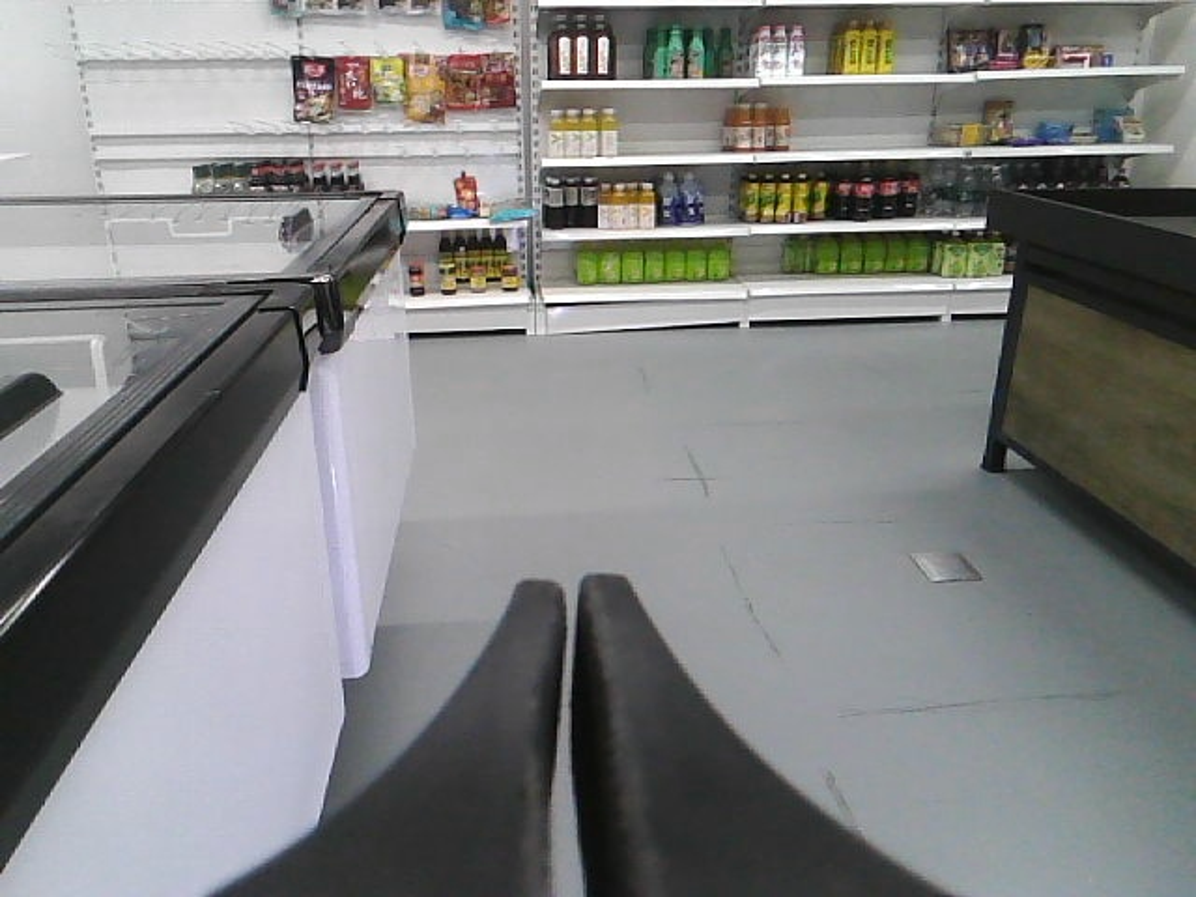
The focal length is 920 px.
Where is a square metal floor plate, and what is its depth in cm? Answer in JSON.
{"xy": [948, 567], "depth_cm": 203.6}
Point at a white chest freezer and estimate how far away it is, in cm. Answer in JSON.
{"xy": [227, 619], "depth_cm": 66.3}
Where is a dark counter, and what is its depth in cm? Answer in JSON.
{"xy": [1103, 374], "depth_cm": 203.2}
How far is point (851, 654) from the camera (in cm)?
176.8
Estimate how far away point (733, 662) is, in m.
1.748
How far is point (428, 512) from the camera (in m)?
2.320
